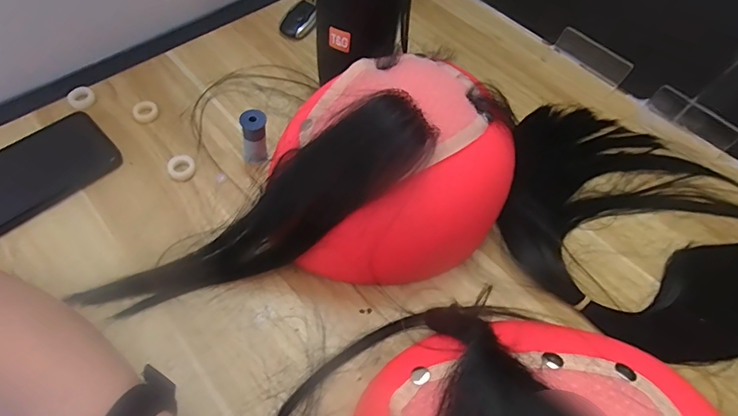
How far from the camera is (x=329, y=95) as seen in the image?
0.29 meters

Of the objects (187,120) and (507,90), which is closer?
(187,120)

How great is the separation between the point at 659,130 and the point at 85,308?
0.55 m

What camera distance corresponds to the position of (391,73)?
0.30 metres

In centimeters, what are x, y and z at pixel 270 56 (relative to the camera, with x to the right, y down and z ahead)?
(-10.7, -16.3, 45.3)

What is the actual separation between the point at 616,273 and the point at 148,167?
0.40m

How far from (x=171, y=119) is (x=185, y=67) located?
0.07 m

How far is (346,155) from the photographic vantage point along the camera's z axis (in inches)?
10.54

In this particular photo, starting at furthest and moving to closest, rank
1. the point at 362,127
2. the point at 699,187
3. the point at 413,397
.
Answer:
the point at 699,187, the point at 362,127, the point at 413,397

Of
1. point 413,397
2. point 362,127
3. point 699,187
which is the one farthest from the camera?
point 699,187

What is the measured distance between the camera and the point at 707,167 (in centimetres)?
46.6

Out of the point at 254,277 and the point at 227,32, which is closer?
the point at 254,277

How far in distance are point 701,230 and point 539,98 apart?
0.18 meters

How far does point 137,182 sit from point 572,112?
17.10 inches

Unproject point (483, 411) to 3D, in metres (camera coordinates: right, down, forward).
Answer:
(0.050, 0.091, 0.210)

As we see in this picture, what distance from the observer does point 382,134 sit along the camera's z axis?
267 millimetres

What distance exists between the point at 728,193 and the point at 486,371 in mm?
374

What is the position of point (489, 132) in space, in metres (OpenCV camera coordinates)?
(0.078, -0.051, 0.298)

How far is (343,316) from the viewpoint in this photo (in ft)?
1.09

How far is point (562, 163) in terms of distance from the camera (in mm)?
441

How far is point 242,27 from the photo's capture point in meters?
0.47

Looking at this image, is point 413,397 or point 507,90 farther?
point 507,90

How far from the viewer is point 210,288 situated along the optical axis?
0.33m
